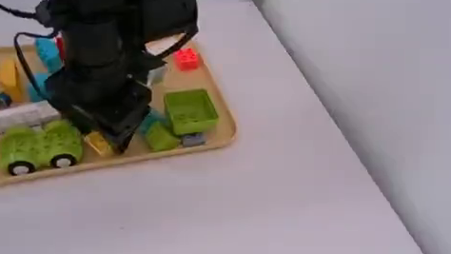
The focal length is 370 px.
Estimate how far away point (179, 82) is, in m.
0.603
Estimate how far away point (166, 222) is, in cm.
43.8
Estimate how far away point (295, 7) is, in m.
0.706
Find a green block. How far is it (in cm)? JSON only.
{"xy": [191, 111], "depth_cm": 50.9}
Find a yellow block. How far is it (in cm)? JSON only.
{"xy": [9, 82], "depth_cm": 50.8}
